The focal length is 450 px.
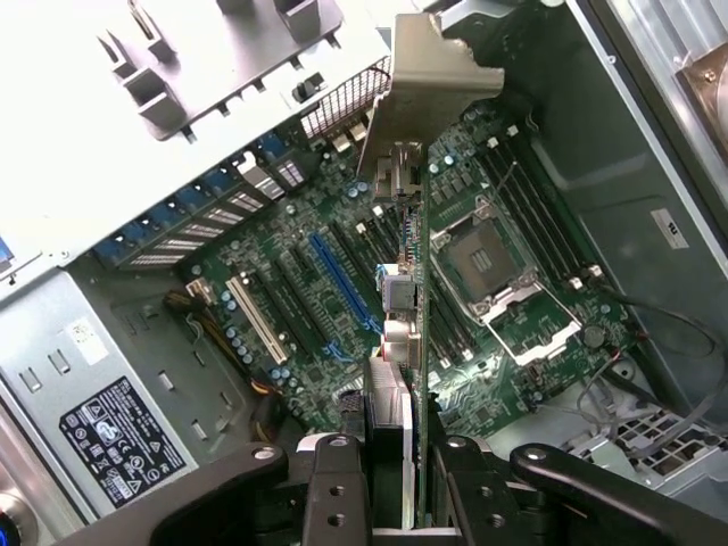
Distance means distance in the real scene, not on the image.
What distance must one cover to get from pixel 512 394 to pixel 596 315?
10.5 centimetres

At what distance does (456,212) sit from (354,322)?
0.442 feet

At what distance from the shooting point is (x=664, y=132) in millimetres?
254

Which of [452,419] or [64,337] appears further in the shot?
[452,419]

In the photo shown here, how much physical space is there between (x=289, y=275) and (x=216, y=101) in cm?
17.5

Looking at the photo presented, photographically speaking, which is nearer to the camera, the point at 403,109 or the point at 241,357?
the point at 403,109

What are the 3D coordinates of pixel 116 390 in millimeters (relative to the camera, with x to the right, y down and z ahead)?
(-143, 65, 259)

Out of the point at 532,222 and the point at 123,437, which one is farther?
the point at 532,222

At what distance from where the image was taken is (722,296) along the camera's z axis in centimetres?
28.0

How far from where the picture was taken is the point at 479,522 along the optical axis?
0.08 meters

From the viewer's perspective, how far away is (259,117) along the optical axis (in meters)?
0.25

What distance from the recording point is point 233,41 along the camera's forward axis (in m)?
0.41

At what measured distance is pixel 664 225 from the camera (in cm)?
29.9

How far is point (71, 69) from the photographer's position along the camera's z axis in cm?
41.1

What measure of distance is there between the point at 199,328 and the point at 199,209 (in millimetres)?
114

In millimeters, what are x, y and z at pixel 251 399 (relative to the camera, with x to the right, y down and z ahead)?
(-96, 105, 388)

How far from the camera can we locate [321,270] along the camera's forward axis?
1.317 ft

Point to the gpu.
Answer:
(405, 291)
